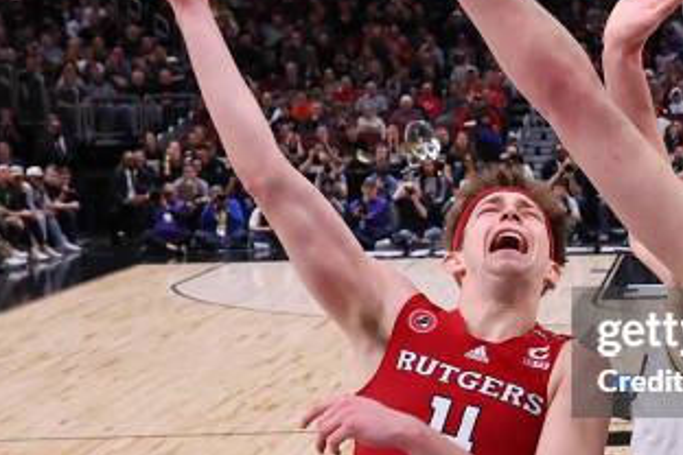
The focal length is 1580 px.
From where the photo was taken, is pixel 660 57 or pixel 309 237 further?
pixel 660 57

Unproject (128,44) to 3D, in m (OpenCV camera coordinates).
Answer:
(-3.17, -2.72, 23.71)

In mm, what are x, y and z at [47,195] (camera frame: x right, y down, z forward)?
(-3394, -369, 18495)

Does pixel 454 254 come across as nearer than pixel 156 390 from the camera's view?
Yes

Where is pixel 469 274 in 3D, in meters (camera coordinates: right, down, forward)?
(0.23, 0.08, 2.82)

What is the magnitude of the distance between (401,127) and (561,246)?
1714 centimetres

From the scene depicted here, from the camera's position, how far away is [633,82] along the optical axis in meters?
2.66

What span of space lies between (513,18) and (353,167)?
16739 millimetres

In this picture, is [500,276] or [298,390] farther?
[298,390]

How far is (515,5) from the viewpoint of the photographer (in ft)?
6.76

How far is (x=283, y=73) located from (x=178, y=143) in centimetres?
447

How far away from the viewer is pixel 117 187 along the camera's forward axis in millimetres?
19212

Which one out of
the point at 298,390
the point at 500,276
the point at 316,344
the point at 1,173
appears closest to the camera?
the point at 500,276

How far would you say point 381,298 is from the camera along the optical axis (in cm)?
287

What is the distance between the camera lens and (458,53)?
77.3 ft

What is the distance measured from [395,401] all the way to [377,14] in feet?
76.4

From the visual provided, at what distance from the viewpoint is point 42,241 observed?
1787cm

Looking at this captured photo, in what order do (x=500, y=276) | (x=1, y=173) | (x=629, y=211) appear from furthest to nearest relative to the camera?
(x=1, y=173), (x=500, y=276), (x=629, y=211)

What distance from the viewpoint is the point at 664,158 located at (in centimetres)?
225

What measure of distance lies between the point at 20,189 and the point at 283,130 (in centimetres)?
360

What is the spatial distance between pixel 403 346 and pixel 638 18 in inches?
29.2

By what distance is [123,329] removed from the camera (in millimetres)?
12735

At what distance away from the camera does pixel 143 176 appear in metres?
19.1
